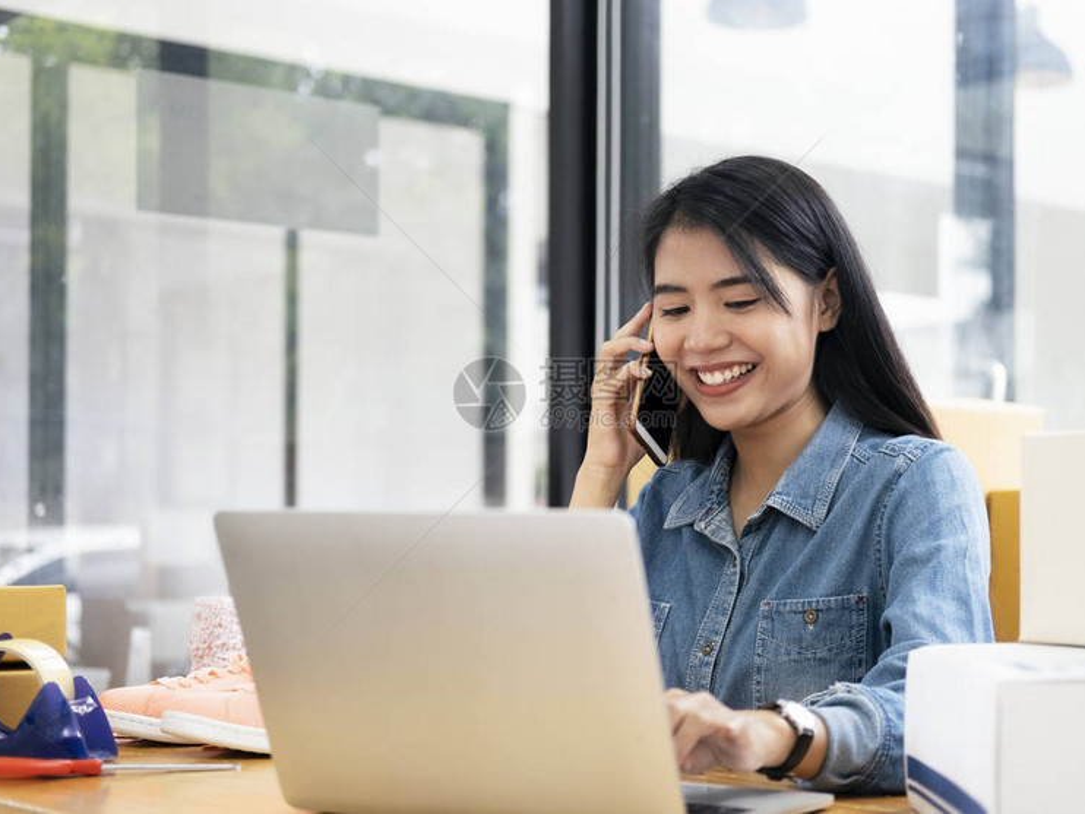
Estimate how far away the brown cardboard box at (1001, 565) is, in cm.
142.4
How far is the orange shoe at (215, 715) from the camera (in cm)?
104.5
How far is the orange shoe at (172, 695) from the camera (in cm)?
113.0
